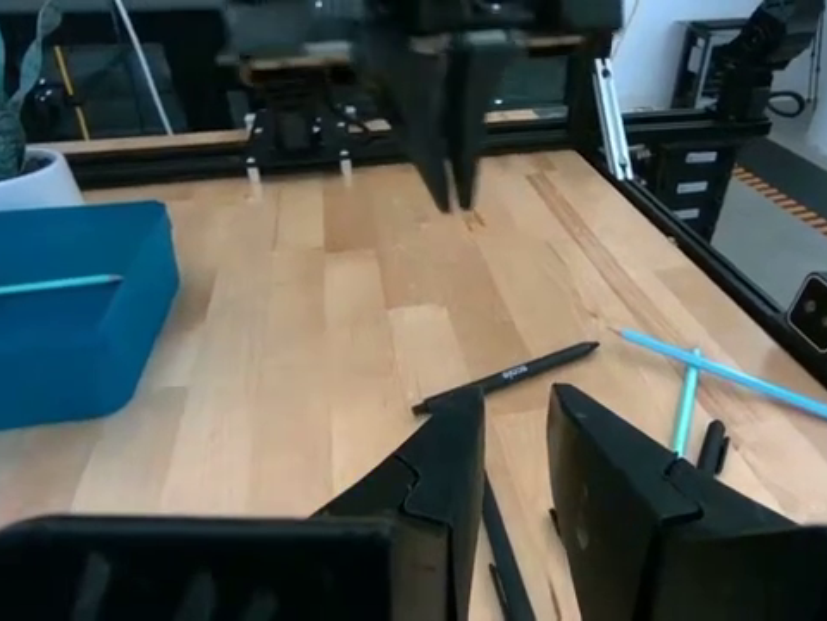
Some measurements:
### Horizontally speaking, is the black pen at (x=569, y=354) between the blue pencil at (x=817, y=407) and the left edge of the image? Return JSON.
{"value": "yes"}

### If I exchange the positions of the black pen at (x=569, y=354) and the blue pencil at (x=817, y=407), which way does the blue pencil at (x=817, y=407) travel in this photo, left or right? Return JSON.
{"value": "left"}

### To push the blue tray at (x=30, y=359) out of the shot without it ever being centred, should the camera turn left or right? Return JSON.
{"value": "right"}

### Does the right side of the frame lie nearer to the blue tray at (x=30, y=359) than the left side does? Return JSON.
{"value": "no"}

